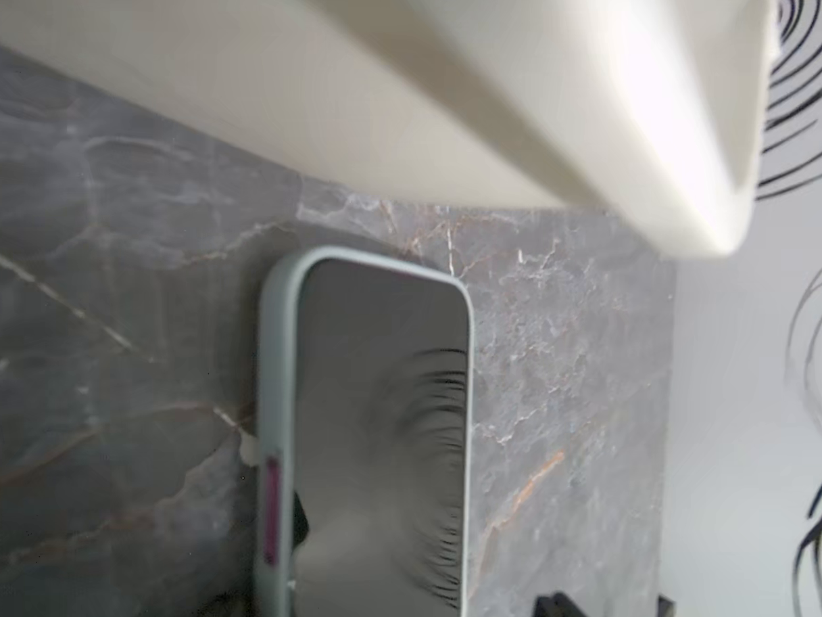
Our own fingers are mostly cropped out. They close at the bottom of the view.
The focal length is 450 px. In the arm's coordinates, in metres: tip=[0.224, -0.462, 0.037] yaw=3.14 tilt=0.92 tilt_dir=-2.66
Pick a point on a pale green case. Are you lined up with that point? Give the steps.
Pale green case: at (374, 472)
Where the gripper would land if lowered straight down: (333, 583)
Gap right in the image ≈ 0.015 m
Gap up in the image ≈ 0.021 m
Image right, in the arm's axes = (cos(yaw), sin(yaw)) = (cos(3.14), sin(3.14)) = (-1.000, 0.002)
Image up, in the arm's axes = (-sin(yaw), cos(yaw)) = (-0.002, -1.000)
Move = gap right × image right + gap up × image up = 0.015 × (-1.000, 0.002) + 0.021 × (-0.002, -1.000) = (-0.015, -0.021) m
Target = tip + move = (0.224, -0.462) + (-0.015, -0.021) = (0.209, -0.483) m
Distance to move = √((-0.015)² + (-0.021)²) = 0.026 m
Lined up (within 0.02 m)? 0.026 ≥ 0.02, so no
